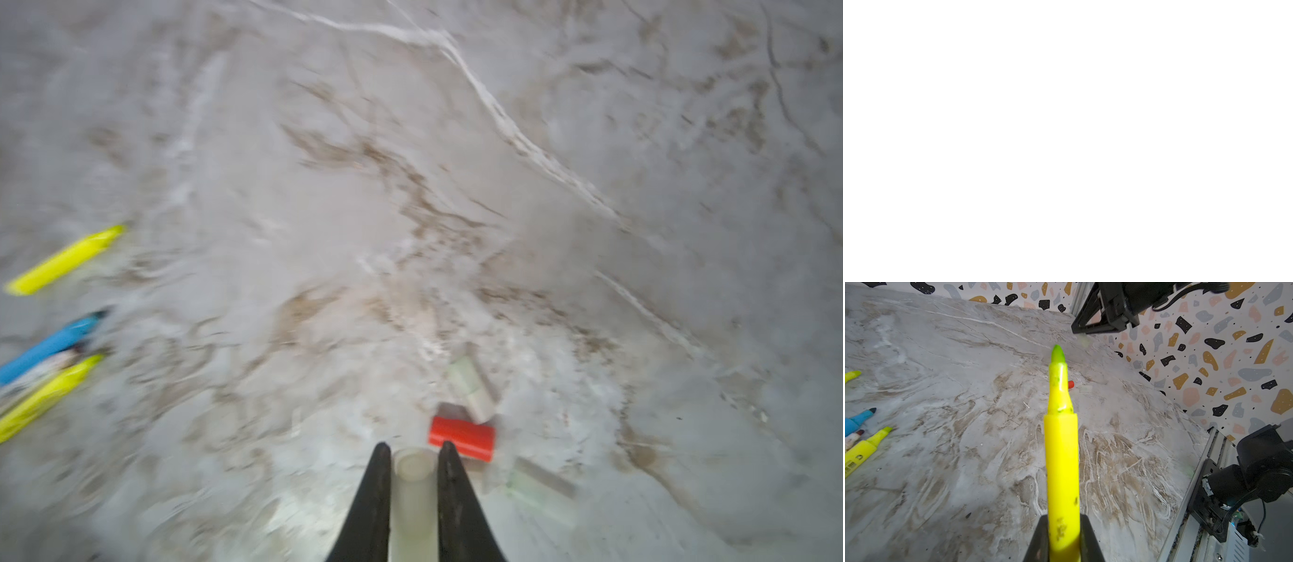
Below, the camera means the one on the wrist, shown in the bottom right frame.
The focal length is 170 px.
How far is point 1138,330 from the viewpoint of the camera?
2.179ft

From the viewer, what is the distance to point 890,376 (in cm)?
25.1

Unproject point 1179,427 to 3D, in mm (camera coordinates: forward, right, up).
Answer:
(489, 321, -14)

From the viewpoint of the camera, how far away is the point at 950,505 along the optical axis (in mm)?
179

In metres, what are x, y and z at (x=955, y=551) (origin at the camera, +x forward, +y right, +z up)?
(0.157, -0.113, -0.120)

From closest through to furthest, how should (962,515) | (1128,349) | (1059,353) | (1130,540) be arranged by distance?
(1059,353)
(962,515)
(1130,540)
(1128,349)

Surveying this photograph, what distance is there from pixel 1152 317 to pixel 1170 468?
20.54 inches

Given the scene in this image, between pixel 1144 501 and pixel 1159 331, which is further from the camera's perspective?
pixel 1159 331

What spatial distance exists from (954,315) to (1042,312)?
32.6cm

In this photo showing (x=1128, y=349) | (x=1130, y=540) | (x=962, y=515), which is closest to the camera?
(x=962, y=515)

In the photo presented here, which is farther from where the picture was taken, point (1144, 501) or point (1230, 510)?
point (1230, 510)

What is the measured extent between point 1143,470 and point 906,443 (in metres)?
0.37

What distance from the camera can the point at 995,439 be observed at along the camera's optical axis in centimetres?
25.0

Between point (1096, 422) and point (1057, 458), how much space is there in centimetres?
30.6

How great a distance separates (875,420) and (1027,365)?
270 mm

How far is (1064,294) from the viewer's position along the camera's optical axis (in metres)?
0.74

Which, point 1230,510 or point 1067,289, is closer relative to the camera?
point 1230,510

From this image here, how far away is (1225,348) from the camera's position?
1.692 feet

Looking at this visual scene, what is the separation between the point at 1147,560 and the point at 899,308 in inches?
24.56

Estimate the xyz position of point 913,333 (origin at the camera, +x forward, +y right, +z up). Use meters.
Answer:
(0.326, -0.299, 0.159)

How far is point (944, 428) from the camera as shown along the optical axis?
0.760ft

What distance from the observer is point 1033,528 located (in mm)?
195

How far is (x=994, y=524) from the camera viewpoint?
0.598ft
